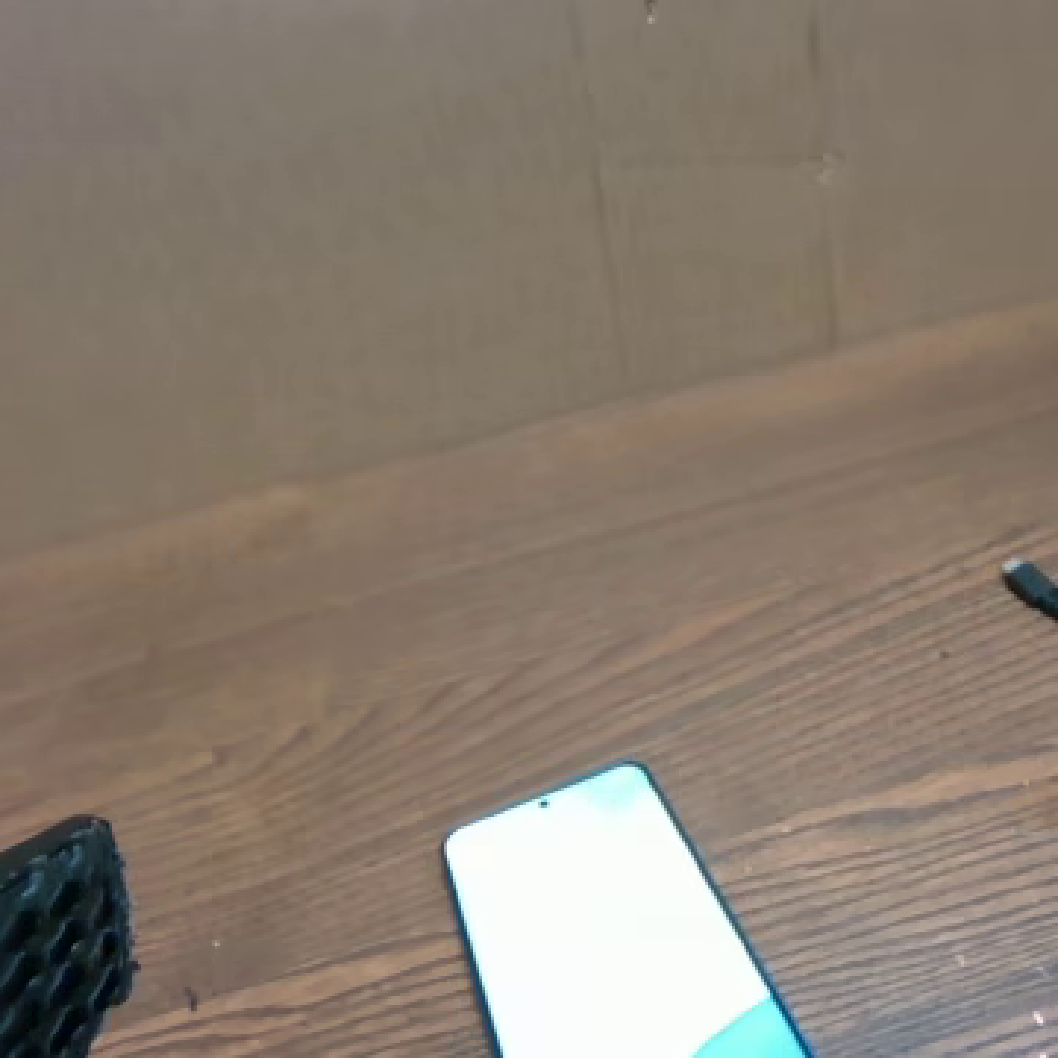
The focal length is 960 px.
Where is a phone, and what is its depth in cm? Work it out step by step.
Location: (624, 974)
Opposite edges: (487, 998), (725, 905)
Apparent size = √((725 − 487)² + (998 − 905)²) = 256 px
Physical size ≈ 7.2 cm
Distance from the camera = focal length × physical size / apparent size = 960 × 7.2 / 256 = 27.0 cm
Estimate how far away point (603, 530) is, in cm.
49.3
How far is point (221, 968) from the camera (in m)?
0.299
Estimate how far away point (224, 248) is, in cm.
55.3
